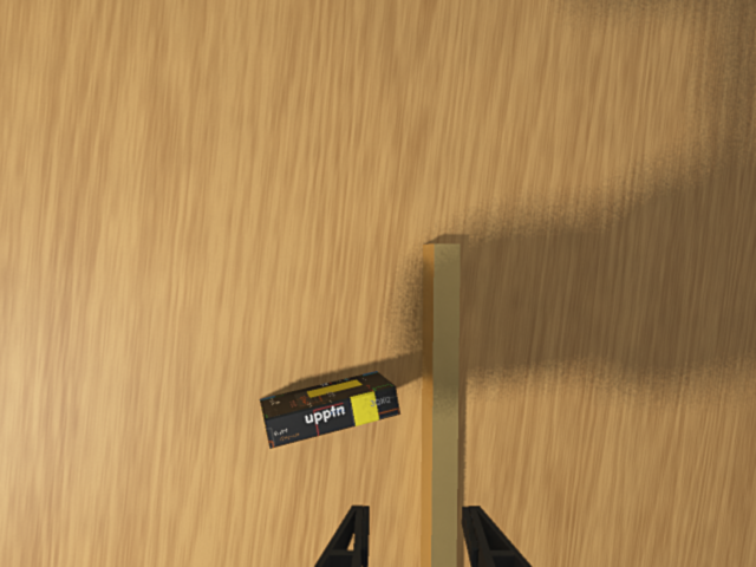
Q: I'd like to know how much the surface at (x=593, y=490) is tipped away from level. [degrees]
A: 0°
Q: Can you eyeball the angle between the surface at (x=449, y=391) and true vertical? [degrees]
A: 90°
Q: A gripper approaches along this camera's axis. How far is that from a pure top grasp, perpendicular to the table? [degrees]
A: 15°
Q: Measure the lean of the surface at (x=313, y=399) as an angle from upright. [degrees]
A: 0°
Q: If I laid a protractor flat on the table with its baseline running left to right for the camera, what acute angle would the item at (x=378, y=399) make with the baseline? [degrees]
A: 10°
